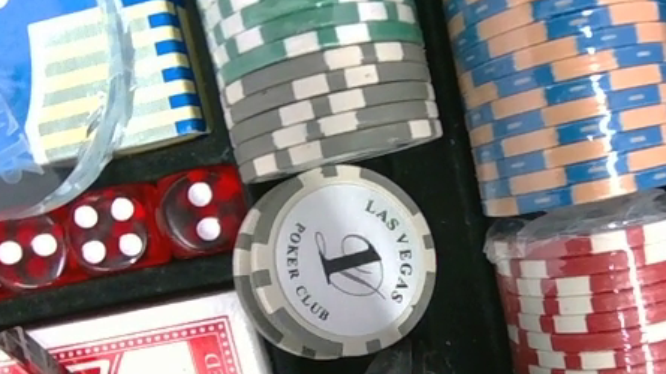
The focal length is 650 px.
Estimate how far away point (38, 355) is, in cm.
13.8
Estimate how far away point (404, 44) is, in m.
0.113
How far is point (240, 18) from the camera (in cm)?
10.7
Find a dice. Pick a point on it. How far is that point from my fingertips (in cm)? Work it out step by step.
Where the fingertips would meet: at (406, 358), depth ≈ 14.9 cm
Dice: at (202, 208), depth ≈ 13.2 cm
Forward = object depth - fingertip depth = 13.2 - 14.9 = -1.7 cm
Right of the fingertips ≈ -4.1 cm
Down from the fingertips ≈ -3.3 cm
Distance = √(forward² + right² + down²) = √((-1.7)² + (-4.1)² + (-3.3)²) = 5.5 cm
